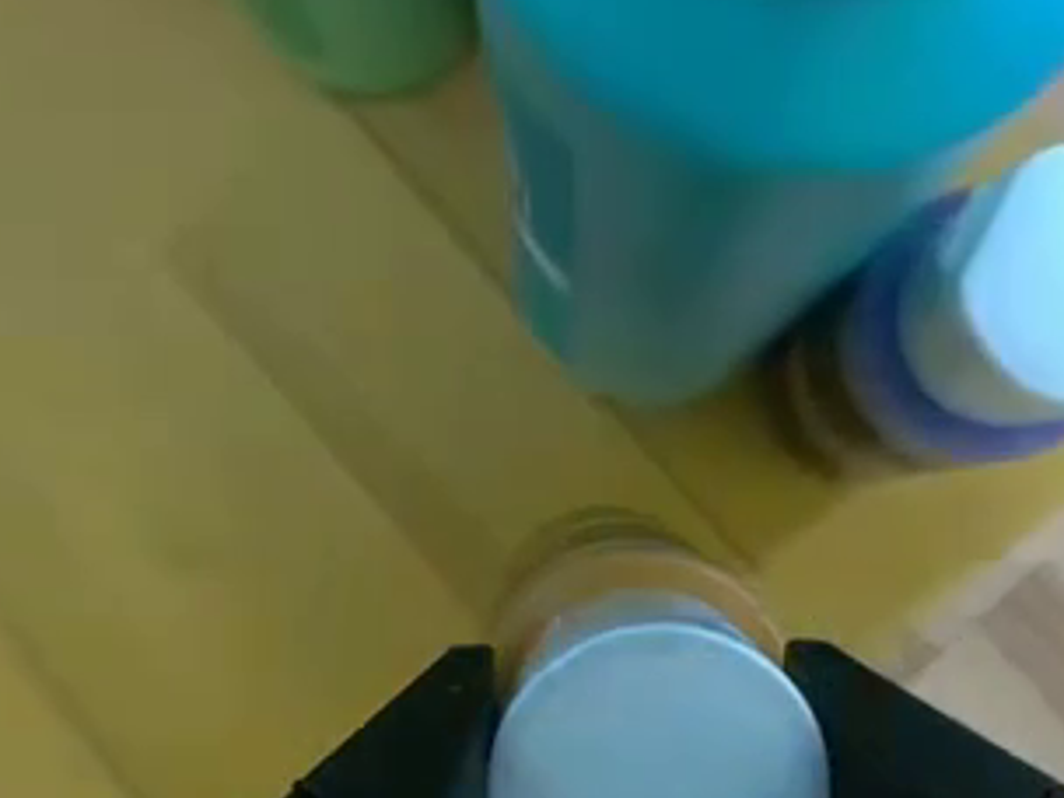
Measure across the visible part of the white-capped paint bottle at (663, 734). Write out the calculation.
True span: about 2.5 cm
Endpoints: (499, 730), (817, 739)
Span in pixels = sqrt((817 - 499)^2 + (739 - 730)^2) = 318 px
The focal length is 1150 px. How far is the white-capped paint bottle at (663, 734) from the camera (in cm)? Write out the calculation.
Depth = focal length * true span / span in pixels = 1150 * 2.5 / 318 = 9.0 cm
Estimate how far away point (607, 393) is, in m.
0.211
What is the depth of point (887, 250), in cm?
13.0
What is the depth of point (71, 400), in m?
0.215
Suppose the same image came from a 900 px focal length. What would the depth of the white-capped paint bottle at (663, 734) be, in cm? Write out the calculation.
Depth = focal length * true span / span in pixels = 900 * 2.5 / 318 = 7.1 cm
